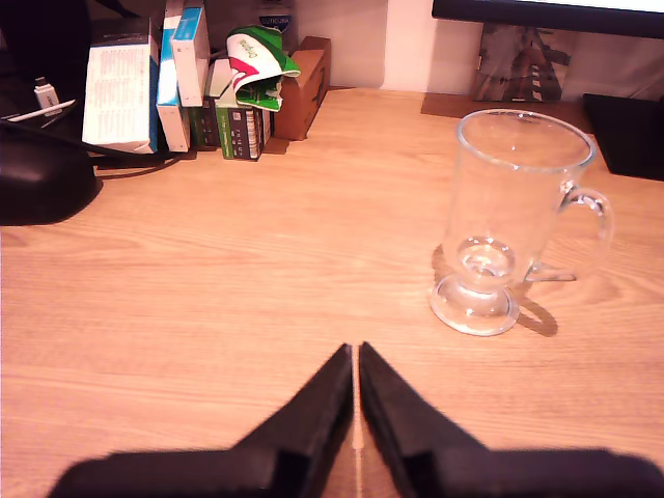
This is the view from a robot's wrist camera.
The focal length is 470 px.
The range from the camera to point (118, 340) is 26 cm.
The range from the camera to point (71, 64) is 48 cm.
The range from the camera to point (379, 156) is 44 cm.
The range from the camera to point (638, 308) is 30 cm.
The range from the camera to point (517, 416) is 24 cm.
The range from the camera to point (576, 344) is 27 cm.
